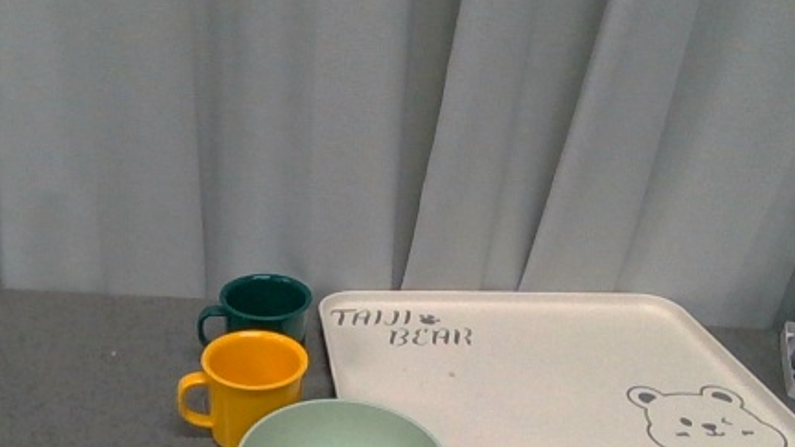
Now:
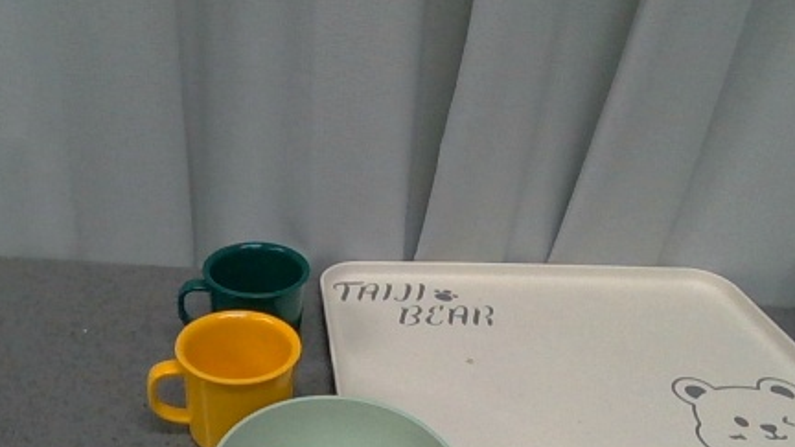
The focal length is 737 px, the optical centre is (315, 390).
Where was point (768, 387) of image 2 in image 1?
[709, 393]
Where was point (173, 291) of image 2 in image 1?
[191, 318]
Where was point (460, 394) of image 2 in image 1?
[444, 402]
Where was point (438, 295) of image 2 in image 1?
[423, 319]
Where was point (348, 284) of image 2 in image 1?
[343, 311]
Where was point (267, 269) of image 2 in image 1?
[276, 296]
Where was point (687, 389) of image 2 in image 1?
[640, 395]
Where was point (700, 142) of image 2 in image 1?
[645, 185]
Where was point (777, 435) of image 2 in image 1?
[716, 432]
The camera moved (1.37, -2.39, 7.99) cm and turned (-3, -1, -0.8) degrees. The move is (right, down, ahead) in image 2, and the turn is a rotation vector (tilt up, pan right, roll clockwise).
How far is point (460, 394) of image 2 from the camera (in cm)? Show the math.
In image 1: (444, 402)
Lens distortion: small
Corrected for the turn = (444, 402) rotated by (3, 1, 0.8) degrees = (457, 365)
Parallax in y = 365 − 394 = -29 px
Pixels from centre = 365 − 390 = -25 px
Depth = (focal length × move down − pixels from centre × move ahead) ÷ parallax = (737 × (-2.39) − (-25) × 7.99) ÷ (-29) = (-1761.43 − (-199.75)) ÷ (-29) = -1561.68 ÷ (-29) = 53.9 cm
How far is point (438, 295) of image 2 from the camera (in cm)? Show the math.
In image 1: (423, 319)
Lens distortion: small
Corrected for the turn = (423, 319) rotated by (3, 1, 0.8) degrees = (438, 281)
Parallax in y = 281 − 295 = -14 px
Pixels from centre = 281 − 390 = -109 px
Depth = (focal length × move down − pixels from centre × move ahead) ÷ parallax = (737 × (-2.39) − (-109) × 7.99) ÷ (-14) = (-1761.43 − (-870.91)) ÷ (-14) = -890.52 ÷ (-14) = 63.6 cm
